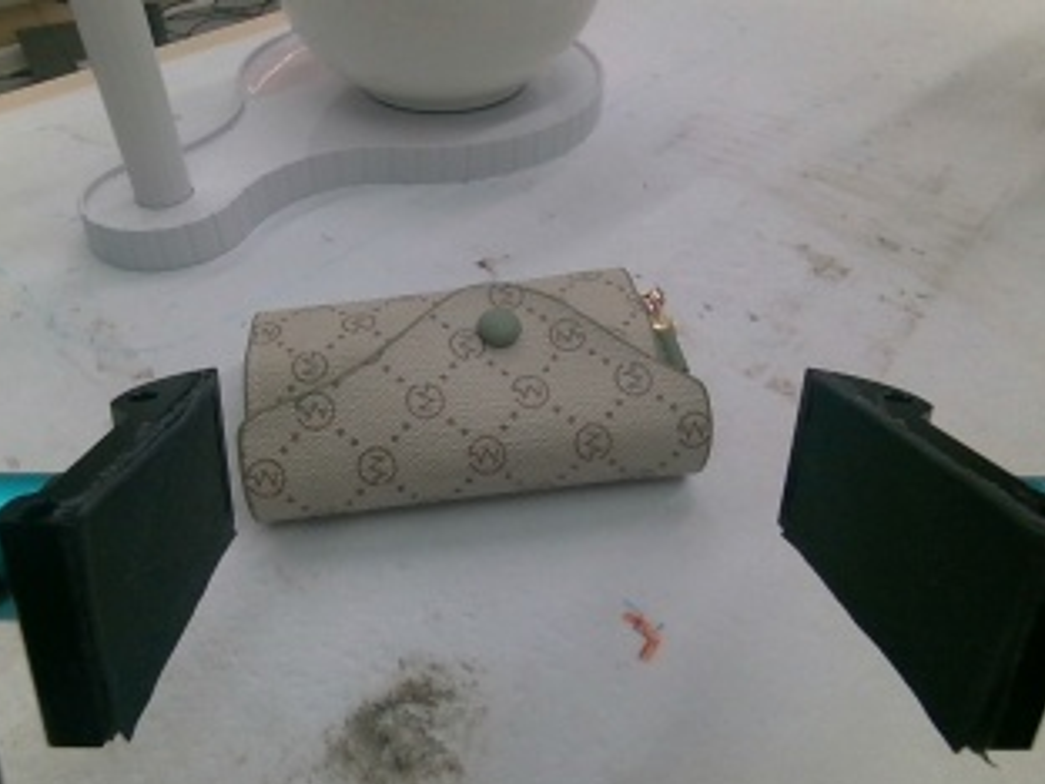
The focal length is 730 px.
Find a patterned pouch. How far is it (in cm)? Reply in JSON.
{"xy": [467, 393], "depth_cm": 16.3}
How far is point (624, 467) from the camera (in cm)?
16.8
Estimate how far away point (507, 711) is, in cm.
13.9
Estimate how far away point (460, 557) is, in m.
0.164
